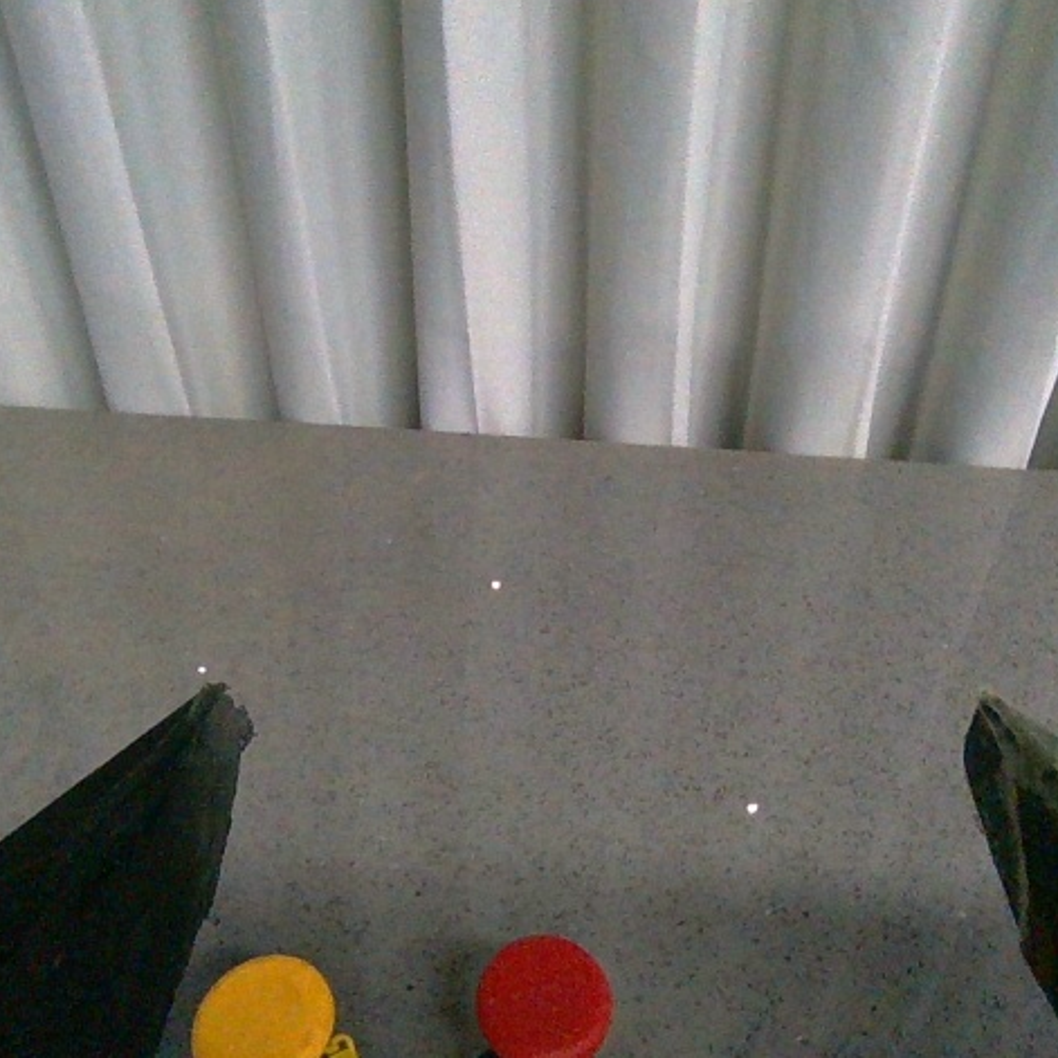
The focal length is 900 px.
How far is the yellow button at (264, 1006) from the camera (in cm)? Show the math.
Physical size ≈ 3.7 cm
Edge pixels: (198, 1006), (335, 1006)
Apparent size = 335 − 198 = 137 px
Distance = focal length × physical size / apparent size = 900 × 3.7 / 137 = 24.3 cm
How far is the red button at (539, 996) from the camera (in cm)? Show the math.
Physical size ≈ 3.7 cm
Edge pixels: (477, 996), (612, 996)
Apparent size = 612 − 477 = 135 px
Distance = focal length × physical size / apparent size = 900 × 3.7 / 135 = 24.7 cm
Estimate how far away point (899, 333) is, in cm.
66.8
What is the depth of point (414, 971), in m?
0.329
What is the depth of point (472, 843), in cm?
37.8
